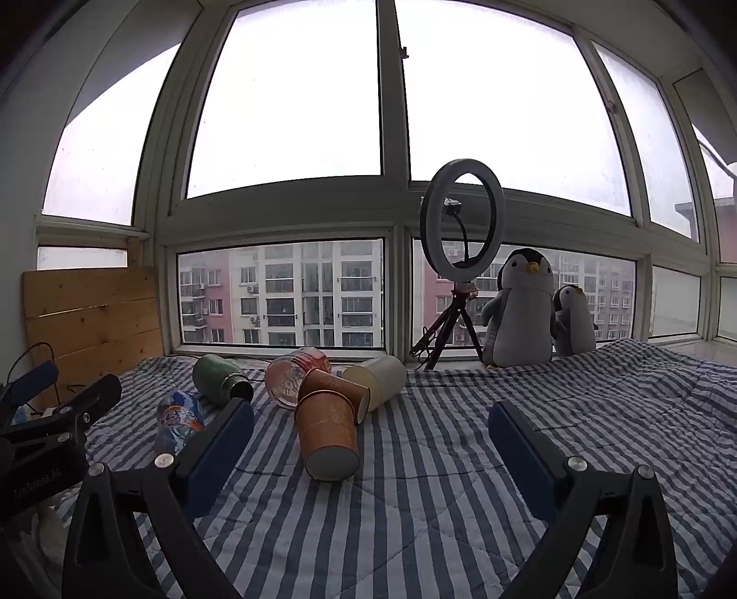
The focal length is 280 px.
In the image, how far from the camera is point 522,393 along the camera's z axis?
1.451 feet

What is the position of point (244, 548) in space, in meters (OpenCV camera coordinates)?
(-0.097, 0.177, 0.151)

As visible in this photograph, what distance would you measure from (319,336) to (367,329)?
128 mm

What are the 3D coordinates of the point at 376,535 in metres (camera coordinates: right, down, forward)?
(0.006, 0.173, 0.181)

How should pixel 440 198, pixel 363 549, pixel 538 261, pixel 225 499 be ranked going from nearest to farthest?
pixel 363 549 < pixel 225 499 < pixel 440 198 < pixel 538 261

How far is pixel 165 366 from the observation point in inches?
21.81

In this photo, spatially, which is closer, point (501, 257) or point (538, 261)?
point (538, 261)

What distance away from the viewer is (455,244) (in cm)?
67.2

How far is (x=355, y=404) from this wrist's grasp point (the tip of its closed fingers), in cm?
24.4

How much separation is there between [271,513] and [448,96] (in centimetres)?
98.2

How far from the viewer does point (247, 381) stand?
40.7cm

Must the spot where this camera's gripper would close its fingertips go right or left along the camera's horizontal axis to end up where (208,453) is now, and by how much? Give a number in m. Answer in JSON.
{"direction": "left", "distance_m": 0.050}

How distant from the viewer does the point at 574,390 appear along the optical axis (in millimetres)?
420

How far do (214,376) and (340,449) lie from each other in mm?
273

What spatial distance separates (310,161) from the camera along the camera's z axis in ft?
2.135

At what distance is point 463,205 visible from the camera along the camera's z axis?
603 mm

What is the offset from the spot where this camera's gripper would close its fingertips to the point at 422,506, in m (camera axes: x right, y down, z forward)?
(0.047, 0.131, 0.085)

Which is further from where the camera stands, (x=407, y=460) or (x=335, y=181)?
(x=335, y=181)

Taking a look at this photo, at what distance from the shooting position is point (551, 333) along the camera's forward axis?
598 mm

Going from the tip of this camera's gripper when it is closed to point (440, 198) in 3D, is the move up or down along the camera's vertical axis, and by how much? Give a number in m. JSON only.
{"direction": "up", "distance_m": 0.244}

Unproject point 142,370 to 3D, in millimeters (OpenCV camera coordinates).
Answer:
(-549, 122, 520)

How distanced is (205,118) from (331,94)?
42.2cm

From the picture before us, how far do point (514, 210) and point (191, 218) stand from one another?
0.875 metres

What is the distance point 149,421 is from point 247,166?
26.48 inches

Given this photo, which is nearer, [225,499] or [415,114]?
[225,499]

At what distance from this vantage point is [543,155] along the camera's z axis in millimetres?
639

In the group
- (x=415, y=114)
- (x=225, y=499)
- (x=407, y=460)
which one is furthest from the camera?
(x=415, y=114)
